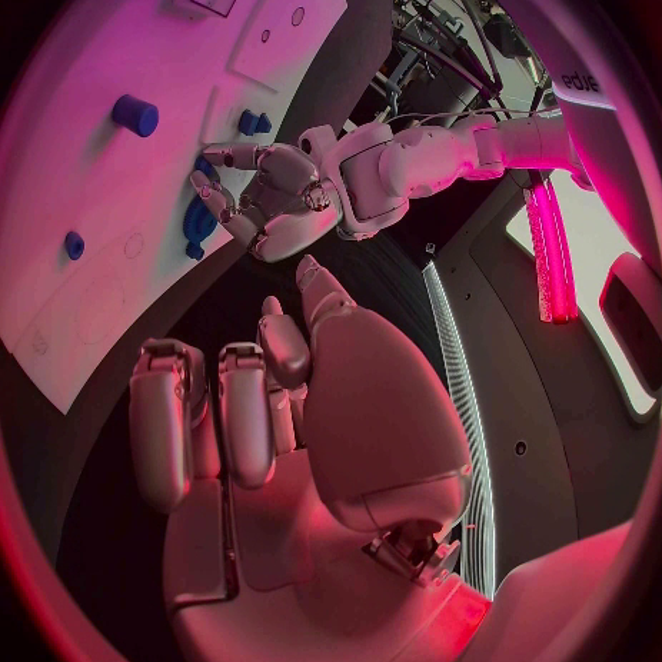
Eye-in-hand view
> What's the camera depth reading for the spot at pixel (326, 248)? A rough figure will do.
Around 1.4 m.
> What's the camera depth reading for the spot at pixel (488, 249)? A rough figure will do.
Around 1.8 m.
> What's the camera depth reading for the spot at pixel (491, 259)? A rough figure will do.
Around 1.7 m.
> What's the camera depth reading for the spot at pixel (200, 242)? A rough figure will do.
Around 0.2 m.
